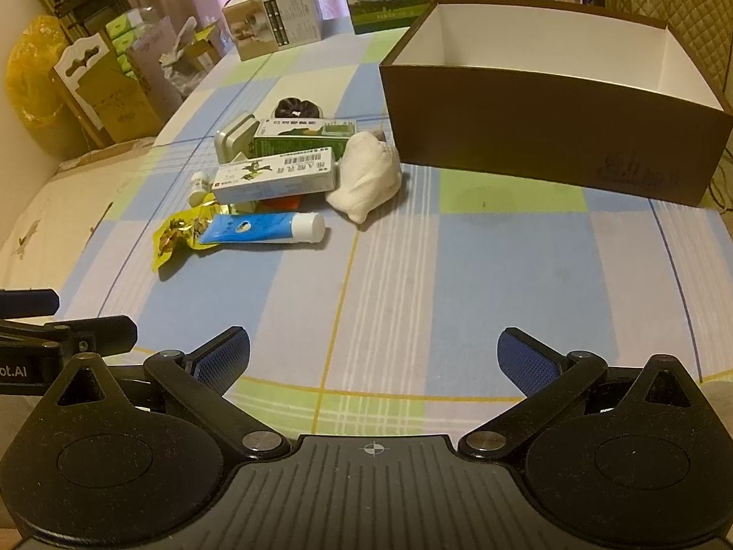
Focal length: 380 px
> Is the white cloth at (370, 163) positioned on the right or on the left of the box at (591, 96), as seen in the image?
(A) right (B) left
B
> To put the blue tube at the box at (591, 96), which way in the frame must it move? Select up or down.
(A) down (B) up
B
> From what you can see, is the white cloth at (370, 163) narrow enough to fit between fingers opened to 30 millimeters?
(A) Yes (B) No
B
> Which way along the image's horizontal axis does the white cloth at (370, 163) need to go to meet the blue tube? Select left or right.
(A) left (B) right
A
